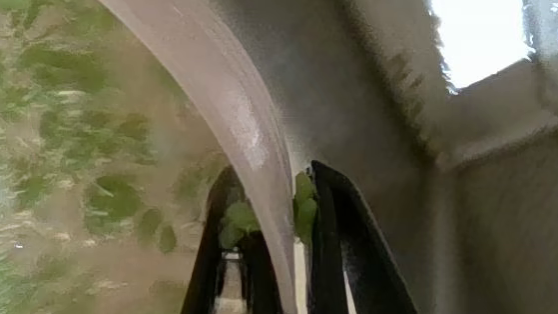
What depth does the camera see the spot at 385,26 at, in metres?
0.471 metres.

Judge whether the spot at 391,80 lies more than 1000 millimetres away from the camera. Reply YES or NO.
NO.

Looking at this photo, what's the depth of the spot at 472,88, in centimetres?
47.5 centimetres.

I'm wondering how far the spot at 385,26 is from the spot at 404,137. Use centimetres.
8.3 centimetres.

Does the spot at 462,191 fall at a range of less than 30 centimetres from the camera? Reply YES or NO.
NO.

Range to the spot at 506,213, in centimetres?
42.5 centimetres.

